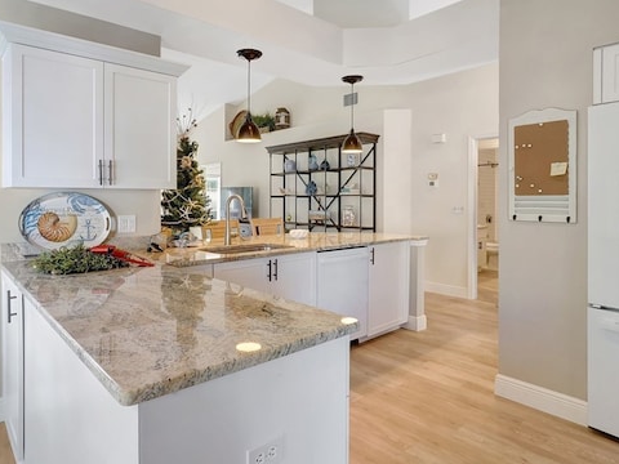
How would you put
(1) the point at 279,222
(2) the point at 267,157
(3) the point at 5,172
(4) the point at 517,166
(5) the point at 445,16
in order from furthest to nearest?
1. (2) the point at 267,157
2. (1) the point at 279,222
3. (5) the point at 445,16
4. (4) the point at 517,166
5. (3) the point at 5,172

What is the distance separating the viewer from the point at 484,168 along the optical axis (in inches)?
303

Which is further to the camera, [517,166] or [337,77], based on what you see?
[337,77]

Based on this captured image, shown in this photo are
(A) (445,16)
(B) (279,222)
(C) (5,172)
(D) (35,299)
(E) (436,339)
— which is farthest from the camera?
(B) (279,222)

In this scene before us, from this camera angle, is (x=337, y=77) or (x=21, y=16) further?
(x=337, y=77)

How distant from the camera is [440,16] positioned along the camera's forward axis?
11.0 feet

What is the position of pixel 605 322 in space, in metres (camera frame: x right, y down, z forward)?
(1.59, 0.49, 2.37)

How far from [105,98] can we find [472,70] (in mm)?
4766

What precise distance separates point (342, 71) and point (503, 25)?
136cm

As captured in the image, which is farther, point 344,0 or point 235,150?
point 235,150

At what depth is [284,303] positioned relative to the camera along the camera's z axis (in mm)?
1442

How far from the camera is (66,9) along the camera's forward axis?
2416mm

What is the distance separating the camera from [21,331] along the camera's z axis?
1674 millimetres

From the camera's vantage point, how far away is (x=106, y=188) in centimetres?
247

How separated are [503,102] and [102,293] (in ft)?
8.78

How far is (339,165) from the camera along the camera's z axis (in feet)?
20.8

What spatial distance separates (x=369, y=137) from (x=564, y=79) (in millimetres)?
3418

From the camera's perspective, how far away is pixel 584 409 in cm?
251

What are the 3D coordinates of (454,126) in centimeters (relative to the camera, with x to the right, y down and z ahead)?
(193, -142, 564)

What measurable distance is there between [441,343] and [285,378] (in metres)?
3.15

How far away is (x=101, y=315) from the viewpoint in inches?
48.5

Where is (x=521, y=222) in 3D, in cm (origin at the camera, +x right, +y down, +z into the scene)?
(136, -7, 276)

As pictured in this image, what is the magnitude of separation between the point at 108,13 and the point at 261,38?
1.03 m
